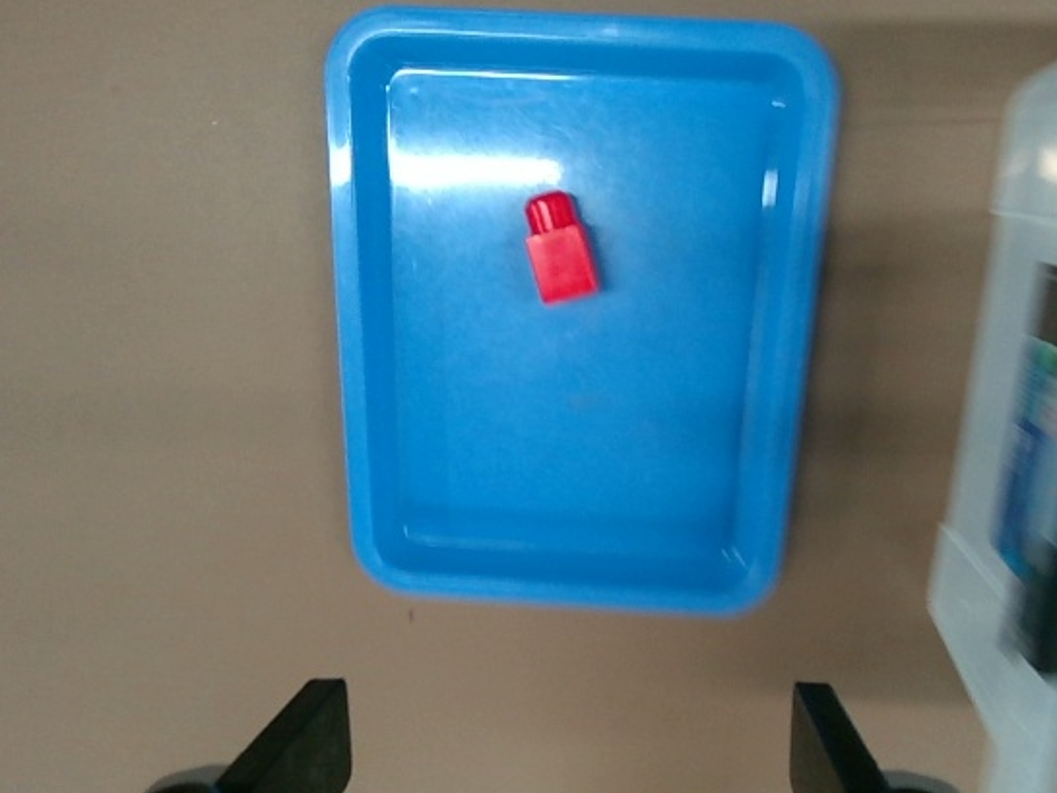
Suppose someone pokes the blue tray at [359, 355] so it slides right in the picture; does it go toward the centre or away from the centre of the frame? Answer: toward the centre
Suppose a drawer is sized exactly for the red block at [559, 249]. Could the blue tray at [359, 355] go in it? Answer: no
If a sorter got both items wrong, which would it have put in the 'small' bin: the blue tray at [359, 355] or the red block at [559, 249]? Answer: the blue tray
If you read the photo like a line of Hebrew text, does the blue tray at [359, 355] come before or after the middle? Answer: after
